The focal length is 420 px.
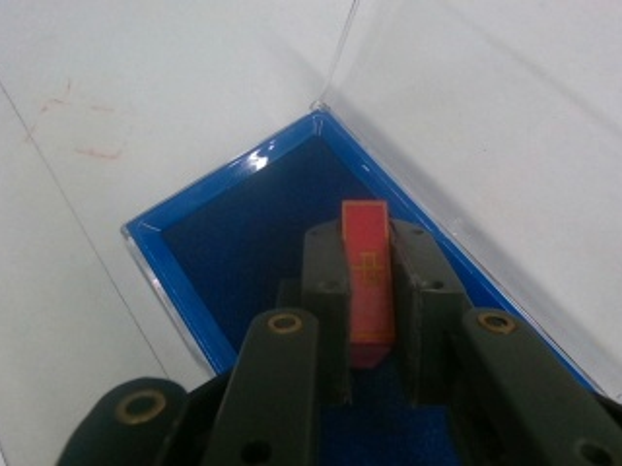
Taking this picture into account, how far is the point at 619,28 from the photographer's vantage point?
0.193m

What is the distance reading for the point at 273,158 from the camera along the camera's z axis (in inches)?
5.96

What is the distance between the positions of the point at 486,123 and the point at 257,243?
109 millimetres

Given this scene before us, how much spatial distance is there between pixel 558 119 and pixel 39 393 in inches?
8.56

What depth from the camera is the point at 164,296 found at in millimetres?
134

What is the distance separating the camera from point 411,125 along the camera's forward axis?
174 mm

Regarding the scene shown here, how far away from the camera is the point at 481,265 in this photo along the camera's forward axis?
0.486ft

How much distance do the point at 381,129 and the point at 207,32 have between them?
0.325ft

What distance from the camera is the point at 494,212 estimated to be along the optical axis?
0.156 m

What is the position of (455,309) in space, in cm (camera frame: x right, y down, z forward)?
(2.5, 1.3, 7.1)

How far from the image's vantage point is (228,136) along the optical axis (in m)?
0.176

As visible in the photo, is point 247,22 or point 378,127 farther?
point 247,22

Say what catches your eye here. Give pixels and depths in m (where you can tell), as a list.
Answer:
- clear lid (535, 146)
- blue box (207, 204): 0.145 m
- thin red tile (368, 282): 0.088 m

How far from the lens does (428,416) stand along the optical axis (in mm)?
114

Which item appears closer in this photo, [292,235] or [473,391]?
[473,391]

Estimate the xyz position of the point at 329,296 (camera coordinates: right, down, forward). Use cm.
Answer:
(0.3, 1.1, 7.5)

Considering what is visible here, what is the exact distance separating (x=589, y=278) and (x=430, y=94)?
96 millimetres
